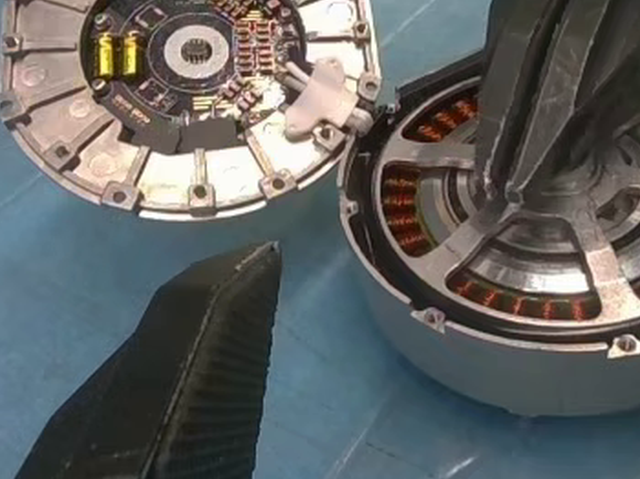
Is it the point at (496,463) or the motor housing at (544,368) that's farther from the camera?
The point at (496,463)
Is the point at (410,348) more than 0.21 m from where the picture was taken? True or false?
False
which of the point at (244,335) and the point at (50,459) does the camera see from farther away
The point at (244,335)
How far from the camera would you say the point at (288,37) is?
0.185 m
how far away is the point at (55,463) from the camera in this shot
0.065 m
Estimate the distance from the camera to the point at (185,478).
0.068 m
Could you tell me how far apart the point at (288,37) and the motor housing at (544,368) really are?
0.105 m
